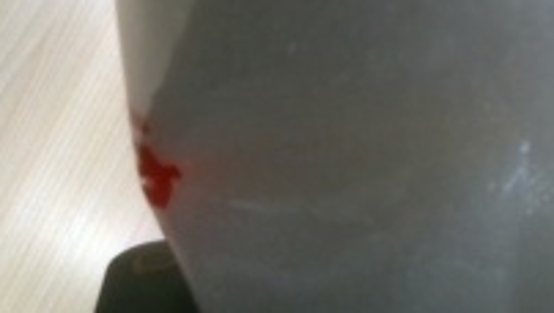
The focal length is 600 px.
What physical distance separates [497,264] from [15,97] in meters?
0.27

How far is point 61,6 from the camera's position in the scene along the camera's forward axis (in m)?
0.28

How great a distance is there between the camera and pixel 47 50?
29.1 centimetres

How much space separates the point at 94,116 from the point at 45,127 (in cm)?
4.3

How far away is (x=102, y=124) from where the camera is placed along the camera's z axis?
385mm

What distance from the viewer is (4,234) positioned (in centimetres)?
36.1

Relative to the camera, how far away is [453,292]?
62mm

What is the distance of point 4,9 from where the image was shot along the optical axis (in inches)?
9.85

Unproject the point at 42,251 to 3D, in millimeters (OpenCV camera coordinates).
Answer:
(-151, 61, 414)

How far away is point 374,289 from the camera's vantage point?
6.4cm

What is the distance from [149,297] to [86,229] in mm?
403

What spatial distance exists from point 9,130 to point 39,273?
0.524 feet

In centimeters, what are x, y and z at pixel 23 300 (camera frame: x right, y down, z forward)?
(-17.0, 9.7, 43.4)

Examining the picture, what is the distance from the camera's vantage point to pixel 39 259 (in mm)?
418

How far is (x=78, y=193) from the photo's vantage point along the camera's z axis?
1.351 ft

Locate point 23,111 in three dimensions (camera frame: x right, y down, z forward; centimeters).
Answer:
(-12.1, -2.2, 30.3)
